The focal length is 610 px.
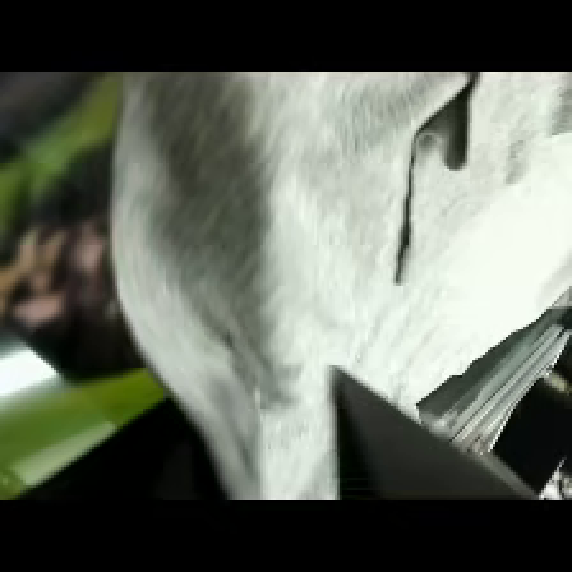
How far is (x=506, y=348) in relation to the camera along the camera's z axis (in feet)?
1.795

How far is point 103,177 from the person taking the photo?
0.429ft

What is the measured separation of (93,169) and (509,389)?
59.0 centimetres

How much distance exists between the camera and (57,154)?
0.120m

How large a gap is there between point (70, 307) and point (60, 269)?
12 millimetres

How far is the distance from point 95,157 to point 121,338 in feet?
0.176

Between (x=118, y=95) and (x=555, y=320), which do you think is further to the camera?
(x=555, y=320)

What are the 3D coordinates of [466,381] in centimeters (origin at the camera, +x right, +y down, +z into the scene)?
(16.5, 7.1, 50.6)

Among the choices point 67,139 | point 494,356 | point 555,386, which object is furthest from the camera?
point 555,386

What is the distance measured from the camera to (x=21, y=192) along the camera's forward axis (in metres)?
0.119

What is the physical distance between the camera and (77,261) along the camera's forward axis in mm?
138

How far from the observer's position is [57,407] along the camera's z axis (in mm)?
158

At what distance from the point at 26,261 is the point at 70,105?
34 mm

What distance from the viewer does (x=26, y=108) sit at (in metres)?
0.110

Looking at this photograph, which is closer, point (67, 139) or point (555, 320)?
point (67, 139)

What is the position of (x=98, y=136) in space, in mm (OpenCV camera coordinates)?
(-34, -32, 124)

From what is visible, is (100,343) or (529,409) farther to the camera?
(529,409)

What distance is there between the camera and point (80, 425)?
0.168 m

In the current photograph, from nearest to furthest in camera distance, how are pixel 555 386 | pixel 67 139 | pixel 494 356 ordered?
pixel 67 139
pixel 494 356
pixel 555 386

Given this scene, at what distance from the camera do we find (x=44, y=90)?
0.364 ft

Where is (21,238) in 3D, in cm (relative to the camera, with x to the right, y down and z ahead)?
(-4.9, -1.2, 12.4)

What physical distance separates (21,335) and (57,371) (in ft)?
0.057

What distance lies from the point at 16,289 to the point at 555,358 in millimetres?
749
